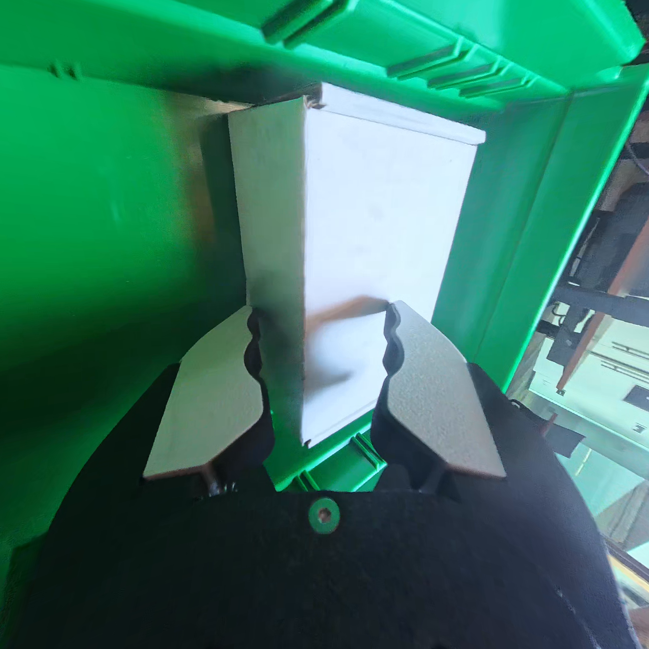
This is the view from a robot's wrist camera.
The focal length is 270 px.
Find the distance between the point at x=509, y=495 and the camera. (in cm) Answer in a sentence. Looking through the camera, the point at x=509, y=495 is about 5.6 centimetres away.
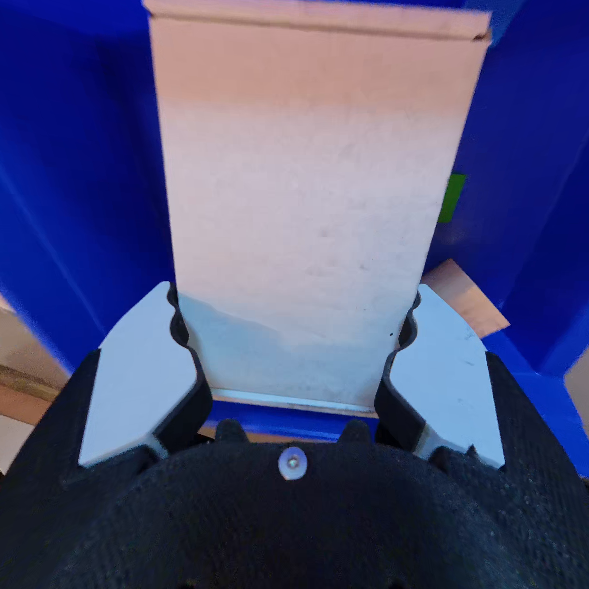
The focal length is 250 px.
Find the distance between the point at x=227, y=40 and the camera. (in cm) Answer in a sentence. Looking through the camera, the point at x=227, y=40 is about 7.6 centimetres away.
